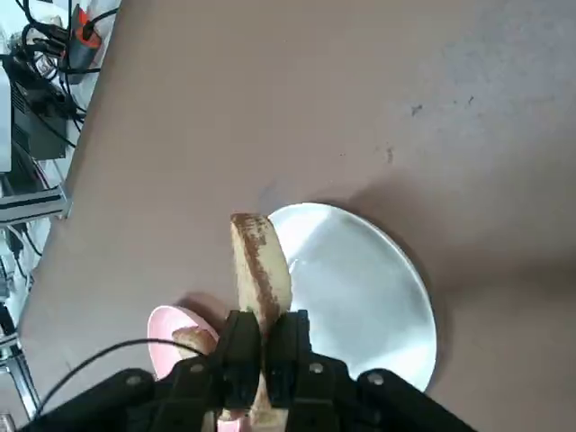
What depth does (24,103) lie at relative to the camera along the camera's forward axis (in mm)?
554

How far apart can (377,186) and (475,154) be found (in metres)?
0.067

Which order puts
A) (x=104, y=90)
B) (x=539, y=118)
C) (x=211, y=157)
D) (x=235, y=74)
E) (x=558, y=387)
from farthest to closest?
(x=104, y=90) > (x=211, y=157) > (x=235, y=74) > (x=558, y=387) > (x=539, y=118)

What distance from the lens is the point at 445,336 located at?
0.244 metres

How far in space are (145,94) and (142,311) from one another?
1.153ft

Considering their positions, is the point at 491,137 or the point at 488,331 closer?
the point at 491,137

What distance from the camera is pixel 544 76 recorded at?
6.95 inches

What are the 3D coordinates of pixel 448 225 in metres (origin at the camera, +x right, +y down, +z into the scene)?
(0.102, 0.004, 0.225)

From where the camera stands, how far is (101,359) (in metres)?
0.792

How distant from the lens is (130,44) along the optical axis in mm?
413

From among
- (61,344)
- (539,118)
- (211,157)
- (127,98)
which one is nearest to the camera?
(539,118)

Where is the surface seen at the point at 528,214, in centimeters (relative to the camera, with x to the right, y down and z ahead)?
(13.4, -0.3, 19.5)

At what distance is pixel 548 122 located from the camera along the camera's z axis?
0.590ft

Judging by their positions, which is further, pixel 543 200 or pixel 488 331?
pixel 488 331

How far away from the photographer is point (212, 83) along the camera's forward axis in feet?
1.102

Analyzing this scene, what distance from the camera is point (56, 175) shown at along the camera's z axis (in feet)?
2.261

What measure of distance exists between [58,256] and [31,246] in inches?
8.99

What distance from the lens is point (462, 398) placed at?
24.7cm

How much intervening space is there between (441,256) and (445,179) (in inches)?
2.05

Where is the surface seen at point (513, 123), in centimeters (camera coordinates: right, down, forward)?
(12.2, -5.3, 18.9)

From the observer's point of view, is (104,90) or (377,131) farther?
(104,90)

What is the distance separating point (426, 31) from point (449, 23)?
0.013 m
